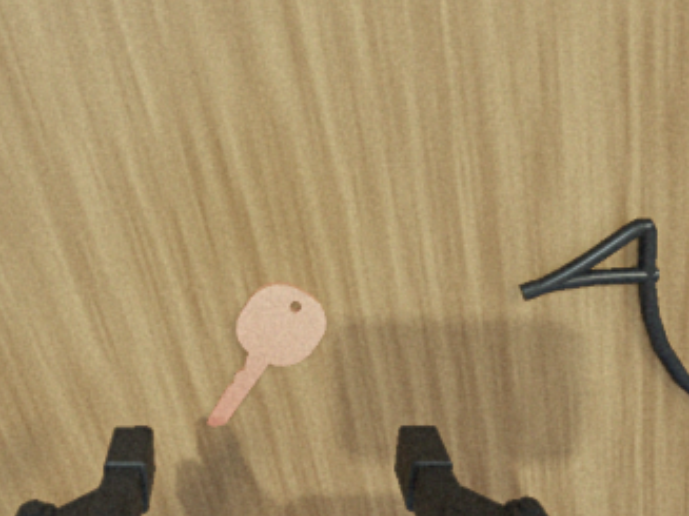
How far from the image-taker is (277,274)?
0.23m

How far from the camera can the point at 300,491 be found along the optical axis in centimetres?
26.6

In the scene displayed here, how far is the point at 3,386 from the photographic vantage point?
0.771ft

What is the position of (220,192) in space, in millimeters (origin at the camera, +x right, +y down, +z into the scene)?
(-38, -20, 223)

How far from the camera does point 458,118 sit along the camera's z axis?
8.90 inches

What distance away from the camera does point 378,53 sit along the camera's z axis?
0.710 feet

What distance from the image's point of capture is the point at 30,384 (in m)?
0.24

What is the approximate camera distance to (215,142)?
218 mm

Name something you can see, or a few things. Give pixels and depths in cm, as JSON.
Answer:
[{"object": "key", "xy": [270, 338], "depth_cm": 23.9}]

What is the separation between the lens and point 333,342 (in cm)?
24.6

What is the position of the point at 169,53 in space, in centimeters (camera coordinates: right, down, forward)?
(-5.0, -5.7, 20.8)
